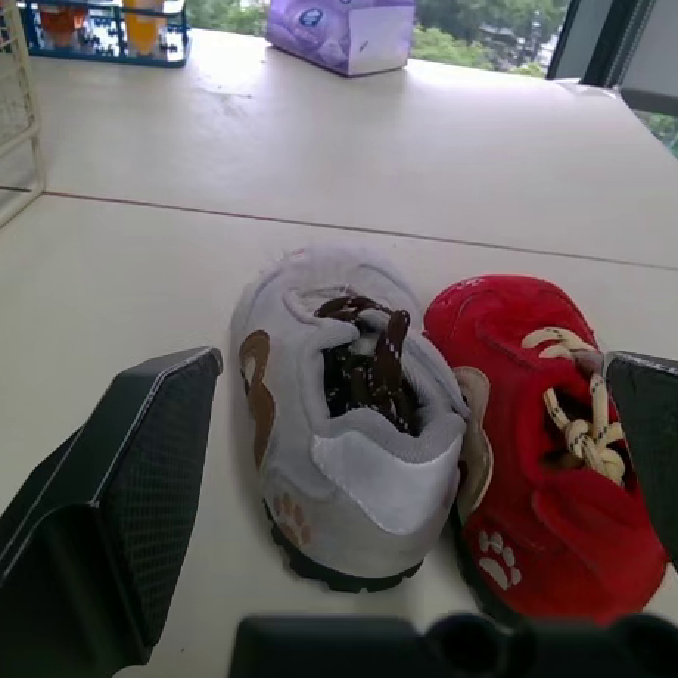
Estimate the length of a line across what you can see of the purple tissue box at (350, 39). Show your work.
Physical size ≈ 13.8 cm
Edges: (266, 39), (410, 39)
Size in pixels = 410 − 266 = 144 px
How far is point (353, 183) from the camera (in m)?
0.355
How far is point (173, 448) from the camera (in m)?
0.078
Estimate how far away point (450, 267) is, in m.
0.298
